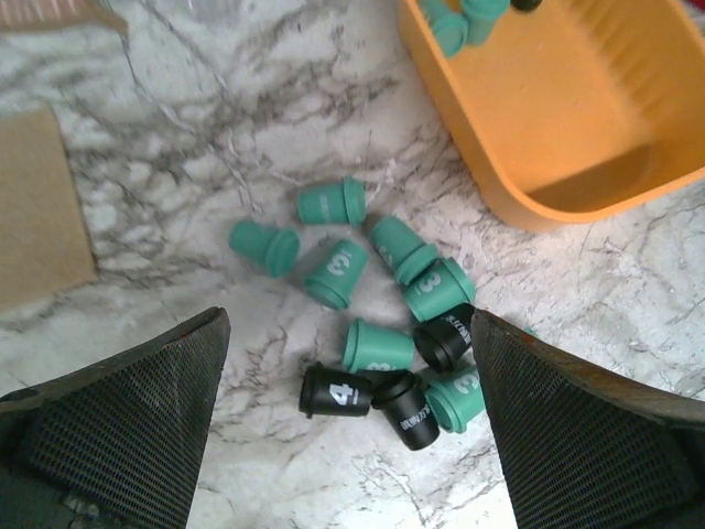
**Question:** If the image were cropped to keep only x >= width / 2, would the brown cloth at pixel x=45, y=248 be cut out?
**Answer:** yes

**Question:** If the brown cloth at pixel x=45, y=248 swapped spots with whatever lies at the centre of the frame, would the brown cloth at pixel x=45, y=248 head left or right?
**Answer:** right

